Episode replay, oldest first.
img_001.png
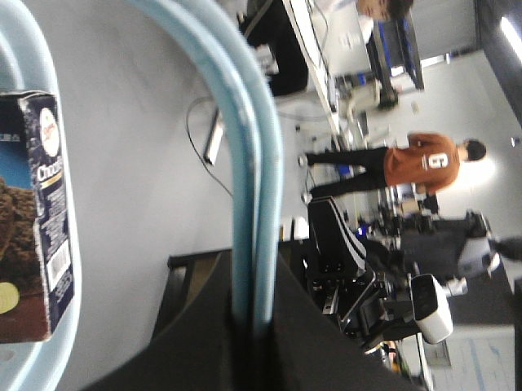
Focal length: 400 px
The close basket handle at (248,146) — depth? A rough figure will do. 9 centimetres
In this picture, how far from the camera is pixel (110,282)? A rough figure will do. 138 centimetres
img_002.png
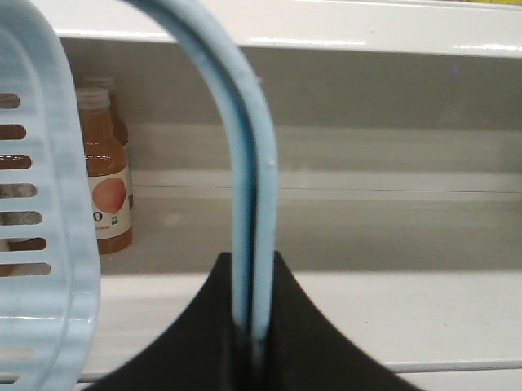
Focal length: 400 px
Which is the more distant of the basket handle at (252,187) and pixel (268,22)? pixel (268,22)
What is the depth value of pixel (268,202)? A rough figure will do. 9 centimetres
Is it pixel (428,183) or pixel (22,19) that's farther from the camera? pixel (428,183)
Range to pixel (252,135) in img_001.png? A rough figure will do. 9 centimetres
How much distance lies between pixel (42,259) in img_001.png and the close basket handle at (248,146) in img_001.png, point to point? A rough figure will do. 16 centimetres
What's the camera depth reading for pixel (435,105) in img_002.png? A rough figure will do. 62 centimetres
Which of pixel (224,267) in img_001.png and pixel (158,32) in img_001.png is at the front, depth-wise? pixel (224,267) in img_001.png
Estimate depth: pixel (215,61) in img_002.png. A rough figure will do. 8 centimetres
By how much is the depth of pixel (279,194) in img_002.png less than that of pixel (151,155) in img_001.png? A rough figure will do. 110 centimetres
